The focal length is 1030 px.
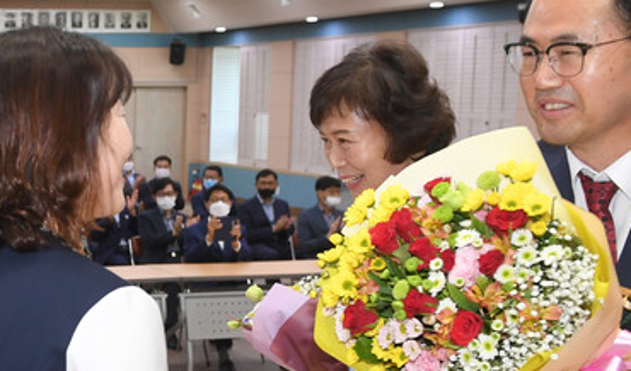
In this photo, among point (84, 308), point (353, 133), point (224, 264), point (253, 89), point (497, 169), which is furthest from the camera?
point (253, 89)

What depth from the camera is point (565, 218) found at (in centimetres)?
139

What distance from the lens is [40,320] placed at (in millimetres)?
1212

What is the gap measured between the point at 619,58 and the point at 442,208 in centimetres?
55

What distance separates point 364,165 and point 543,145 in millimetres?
455

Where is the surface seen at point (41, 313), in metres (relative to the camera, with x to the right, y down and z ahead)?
(-0.32, 0.15, 1.22)

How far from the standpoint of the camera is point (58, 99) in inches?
51.5

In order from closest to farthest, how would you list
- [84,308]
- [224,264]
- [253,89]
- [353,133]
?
[84,308], [353,133], [224,264], [253,89]

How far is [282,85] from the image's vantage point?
59.7 ft

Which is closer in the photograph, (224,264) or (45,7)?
(224,264)

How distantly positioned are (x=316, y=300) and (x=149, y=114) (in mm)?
20334

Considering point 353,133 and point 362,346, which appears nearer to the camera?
point 362,346

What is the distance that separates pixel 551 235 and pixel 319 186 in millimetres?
7723

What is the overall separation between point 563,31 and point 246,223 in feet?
25.2

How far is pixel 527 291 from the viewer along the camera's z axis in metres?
1.34

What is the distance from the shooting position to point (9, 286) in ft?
4.15

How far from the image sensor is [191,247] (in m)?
8.32

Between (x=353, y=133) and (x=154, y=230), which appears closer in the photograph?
(x=353, y=133)

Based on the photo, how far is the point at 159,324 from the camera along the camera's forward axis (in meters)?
1.24

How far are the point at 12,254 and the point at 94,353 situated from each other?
0.21m

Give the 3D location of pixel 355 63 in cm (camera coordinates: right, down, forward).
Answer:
(9, -28, 237)

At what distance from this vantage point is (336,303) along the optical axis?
1.48m

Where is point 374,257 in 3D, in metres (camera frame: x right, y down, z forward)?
(0.08, 0.10, 1.44)
